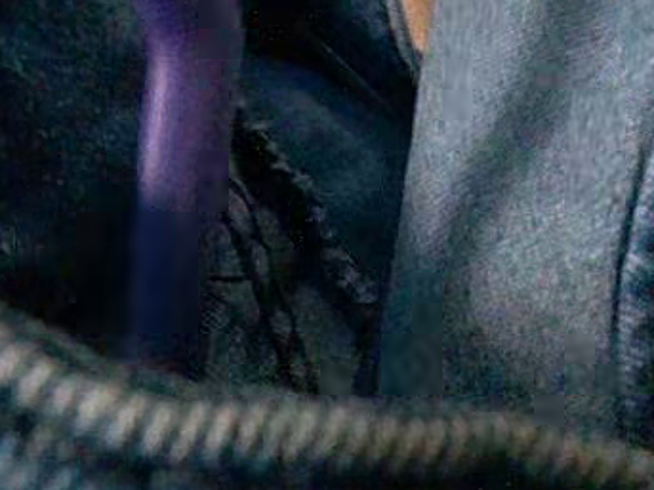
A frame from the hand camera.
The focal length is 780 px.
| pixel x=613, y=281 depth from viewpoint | 0.070 m. |
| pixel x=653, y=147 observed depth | 0.069 m. |
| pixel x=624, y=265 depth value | 0.069 m. |
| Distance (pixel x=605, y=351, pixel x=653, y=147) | 0.019 m. |
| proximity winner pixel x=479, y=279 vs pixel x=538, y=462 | Pixel x=538, y=462. |
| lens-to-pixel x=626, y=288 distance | 0.069 m. |
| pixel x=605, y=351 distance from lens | 0.071 m. |
